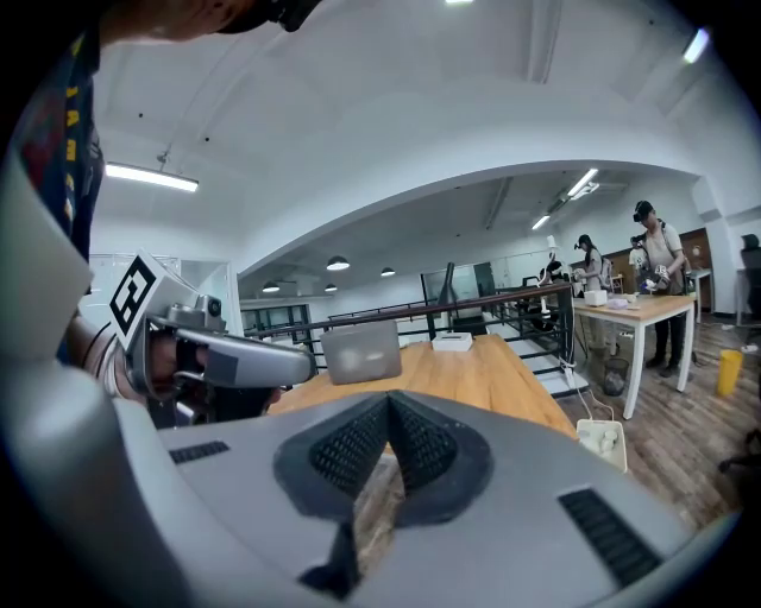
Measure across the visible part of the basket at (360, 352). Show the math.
Physical span ≈ 32.6 cm
Edge pixels: (325, 358), (398, 347)
Span in the image = √((398 − 325)² + (358 − 347)²) = 74 px
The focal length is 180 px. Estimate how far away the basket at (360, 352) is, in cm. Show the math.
Depth = focal length × physical span / span in the image = 180 × 32.6 / 74 = 79.3 cm
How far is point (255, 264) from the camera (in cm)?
269.2
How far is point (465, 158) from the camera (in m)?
1.385
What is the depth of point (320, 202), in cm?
204.4
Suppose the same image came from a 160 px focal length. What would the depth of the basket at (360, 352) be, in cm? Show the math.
Depth = focal length × physical span / span in the image = 160 × 32.6 / 74 = 70.5 cm
